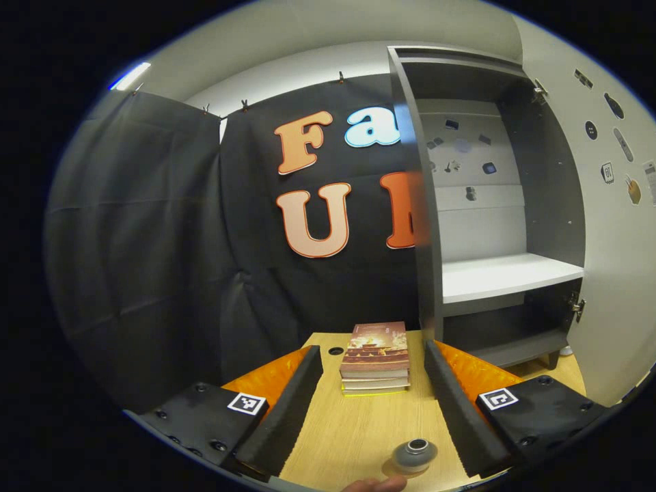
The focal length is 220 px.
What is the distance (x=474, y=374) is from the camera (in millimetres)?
77

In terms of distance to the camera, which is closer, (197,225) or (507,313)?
(507,313)

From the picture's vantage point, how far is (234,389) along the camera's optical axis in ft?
0.267

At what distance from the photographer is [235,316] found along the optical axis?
90.5 centimetres

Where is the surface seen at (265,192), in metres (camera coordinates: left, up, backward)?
(0.290, 0.272, -0.938)

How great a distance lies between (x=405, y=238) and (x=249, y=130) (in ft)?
3.201

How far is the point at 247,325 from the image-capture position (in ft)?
3.070

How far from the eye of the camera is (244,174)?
37.37 inches

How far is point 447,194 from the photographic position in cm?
54.3

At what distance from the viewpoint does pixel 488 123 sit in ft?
1.525

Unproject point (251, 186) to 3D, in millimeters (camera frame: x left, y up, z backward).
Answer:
(366, 312, -949)

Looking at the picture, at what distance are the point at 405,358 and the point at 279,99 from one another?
136.4 centimetres

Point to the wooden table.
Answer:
(355, 430)

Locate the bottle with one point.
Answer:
(414, 454)

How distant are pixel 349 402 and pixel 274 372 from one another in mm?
513

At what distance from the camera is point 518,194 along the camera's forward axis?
1.510 feet

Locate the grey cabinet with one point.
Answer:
(425, 205)

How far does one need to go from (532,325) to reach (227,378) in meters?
1.185

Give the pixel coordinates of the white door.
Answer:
[622,225]

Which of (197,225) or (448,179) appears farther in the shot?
(197,225)
